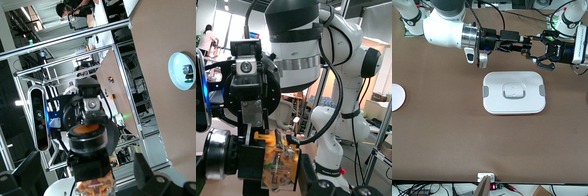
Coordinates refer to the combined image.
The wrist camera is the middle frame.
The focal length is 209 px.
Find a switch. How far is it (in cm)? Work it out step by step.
Location: (280, 165)
Edge pixels: (274, 130), (284, 185)
Size in the image = sqrt((284 - 274)^2 + (185 - 130)^2) = 56 px
True size: about 3.8 cm
Depth = focal length * true size / size in the image = 209 * 3.8 / 56 = 14.2 cm
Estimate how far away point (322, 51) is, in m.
0.446
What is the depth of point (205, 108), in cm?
21.6
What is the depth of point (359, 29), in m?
0.587
